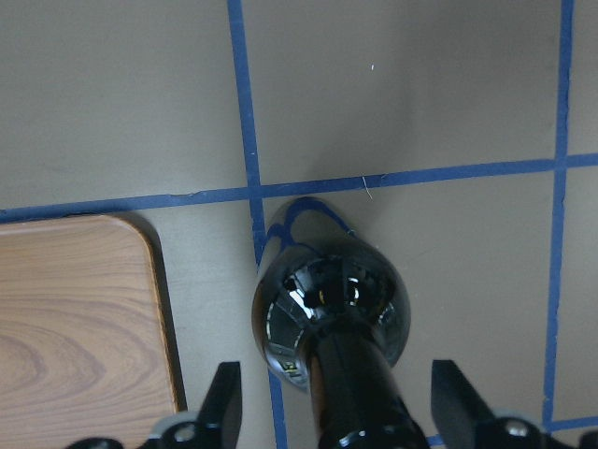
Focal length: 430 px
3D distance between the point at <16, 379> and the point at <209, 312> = 6.7 inches
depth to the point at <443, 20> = 12.3 inches
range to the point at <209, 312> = 13.9 inches
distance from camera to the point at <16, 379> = 14.0 inches
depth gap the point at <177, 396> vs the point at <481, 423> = 9.9 inches
